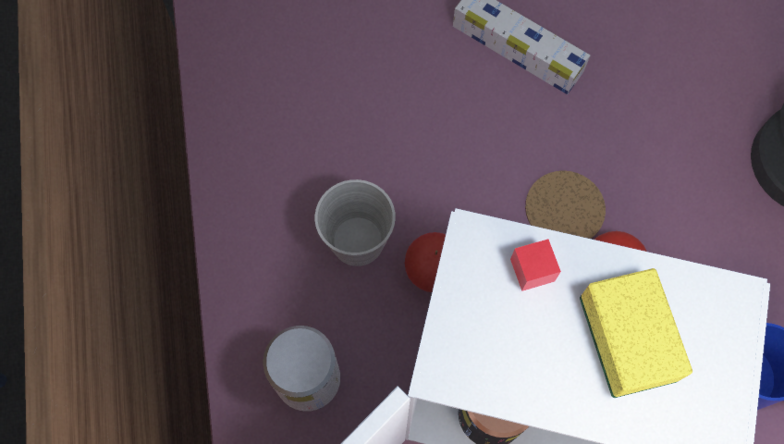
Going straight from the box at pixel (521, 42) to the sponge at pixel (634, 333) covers 21.0 in.
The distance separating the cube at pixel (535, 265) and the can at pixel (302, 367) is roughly 12.1 in.
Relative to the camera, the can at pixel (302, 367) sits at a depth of 36.0 in.
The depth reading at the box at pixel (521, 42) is 44.1 in.
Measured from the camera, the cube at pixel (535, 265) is 28.2 in away.
